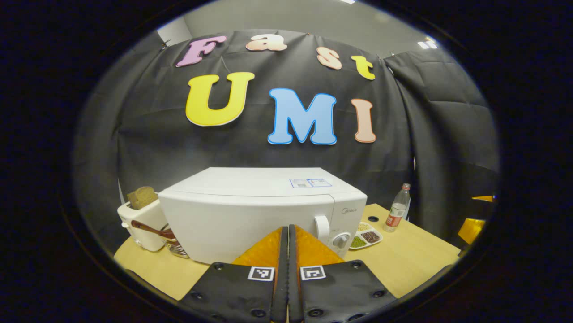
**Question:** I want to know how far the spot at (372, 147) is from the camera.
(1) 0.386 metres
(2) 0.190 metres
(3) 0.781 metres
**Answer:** (3) 0.781 metres

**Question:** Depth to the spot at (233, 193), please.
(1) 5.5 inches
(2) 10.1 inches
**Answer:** (2) 10.1 inches

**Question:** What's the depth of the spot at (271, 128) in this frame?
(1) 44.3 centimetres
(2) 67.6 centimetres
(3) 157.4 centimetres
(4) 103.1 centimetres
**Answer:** (2) 67.6 centimetres

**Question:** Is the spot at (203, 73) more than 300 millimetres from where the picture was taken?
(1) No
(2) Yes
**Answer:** (2) Yes

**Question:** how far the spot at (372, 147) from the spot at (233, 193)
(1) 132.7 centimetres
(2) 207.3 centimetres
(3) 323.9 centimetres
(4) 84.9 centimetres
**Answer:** (4) 84.9 centimetres

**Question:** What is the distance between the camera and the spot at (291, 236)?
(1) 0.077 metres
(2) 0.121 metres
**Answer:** (2) 0.121 metres

